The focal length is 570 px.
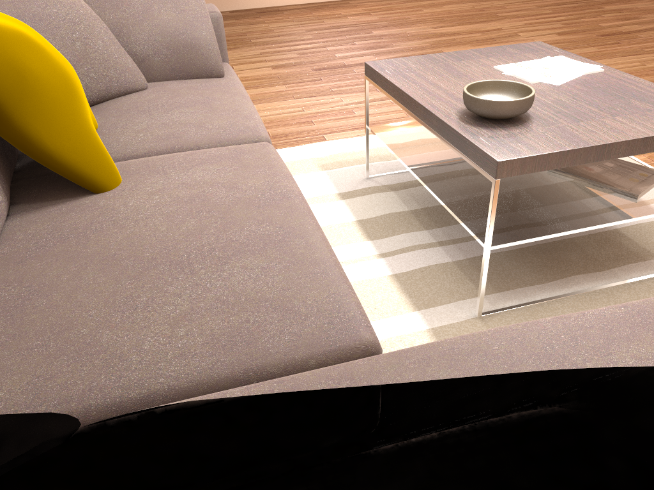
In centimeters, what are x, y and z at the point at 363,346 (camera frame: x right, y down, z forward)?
(6, 17, 96)

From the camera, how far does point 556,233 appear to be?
5.75 feet

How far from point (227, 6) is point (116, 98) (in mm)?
5146

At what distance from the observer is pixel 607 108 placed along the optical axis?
72.4 inches

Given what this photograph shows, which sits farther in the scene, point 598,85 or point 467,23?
point 467,23

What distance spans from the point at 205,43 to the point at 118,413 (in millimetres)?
1756

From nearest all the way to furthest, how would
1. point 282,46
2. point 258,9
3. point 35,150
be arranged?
point 35,150 → point 282,46 → point 258,9

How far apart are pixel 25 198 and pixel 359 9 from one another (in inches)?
224

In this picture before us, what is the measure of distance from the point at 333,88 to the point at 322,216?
5.99ft

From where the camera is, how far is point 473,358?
35.7 inches

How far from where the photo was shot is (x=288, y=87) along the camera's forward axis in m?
4.04

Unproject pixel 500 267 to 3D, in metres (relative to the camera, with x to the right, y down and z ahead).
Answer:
(0.63, 0.08, 2.06)

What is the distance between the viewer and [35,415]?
1.18 meters

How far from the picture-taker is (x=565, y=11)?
19.3 ft

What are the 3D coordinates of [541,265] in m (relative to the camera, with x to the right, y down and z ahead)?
(0.78, 0.07, 2.06)

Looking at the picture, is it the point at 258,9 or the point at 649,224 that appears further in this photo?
the point at 258,9

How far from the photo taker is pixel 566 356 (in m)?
0.89

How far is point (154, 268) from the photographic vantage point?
1131 mm

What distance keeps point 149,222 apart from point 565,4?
627 centimetres

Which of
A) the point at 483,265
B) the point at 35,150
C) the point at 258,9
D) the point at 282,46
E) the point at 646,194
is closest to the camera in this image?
the point at 35,150

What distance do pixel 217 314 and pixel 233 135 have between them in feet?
2.98

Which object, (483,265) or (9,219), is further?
(483,265)

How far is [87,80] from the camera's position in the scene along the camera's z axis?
6.37 ft
